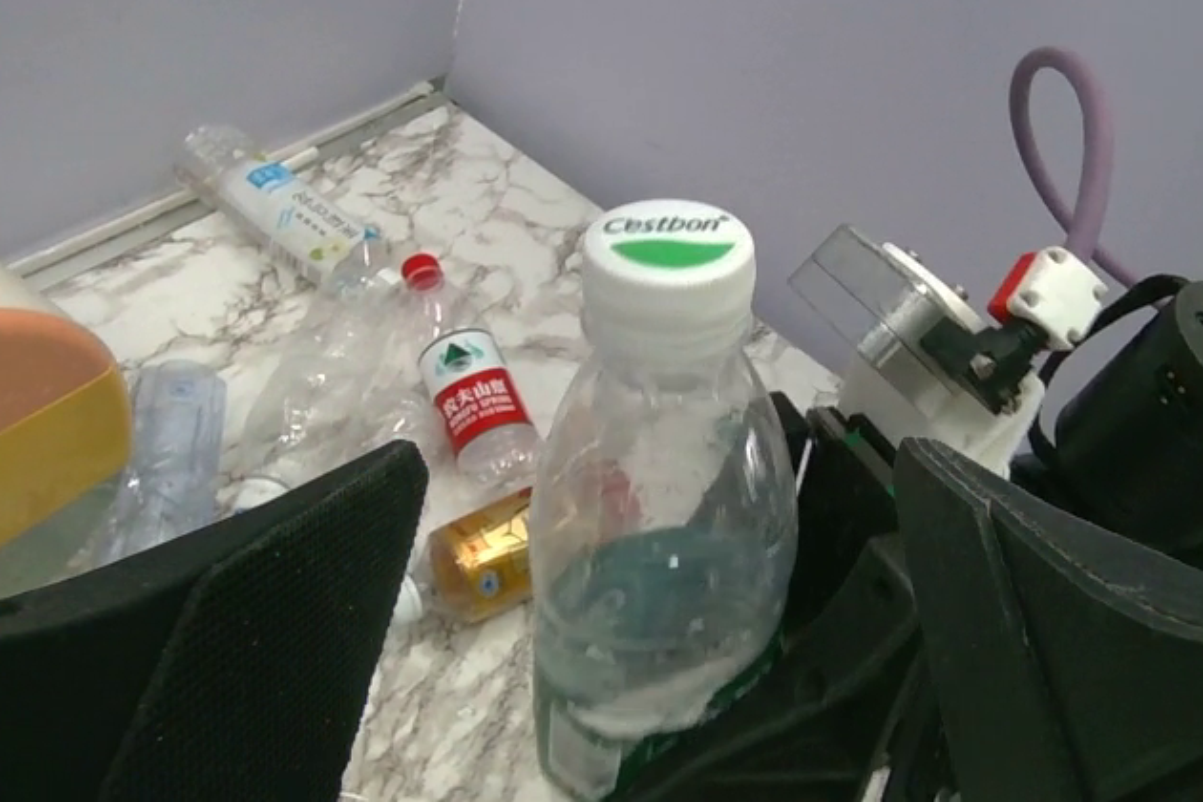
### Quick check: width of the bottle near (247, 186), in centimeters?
6.0 cm

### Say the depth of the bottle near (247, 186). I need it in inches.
25.8 in

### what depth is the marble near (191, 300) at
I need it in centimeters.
63.5 cm

